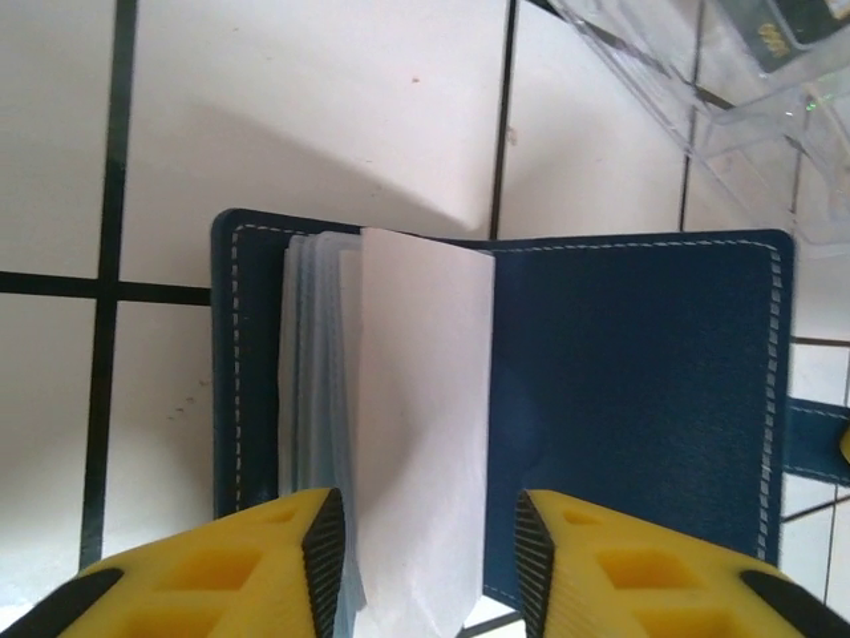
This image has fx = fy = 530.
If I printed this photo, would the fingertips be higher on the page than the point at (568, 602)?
yes
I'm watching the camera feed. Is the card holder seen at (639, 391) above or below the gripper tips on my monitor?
above
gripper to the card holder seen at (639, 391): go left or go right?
right
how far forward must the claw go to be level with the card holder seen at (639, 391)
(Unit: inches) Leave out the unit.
1.4
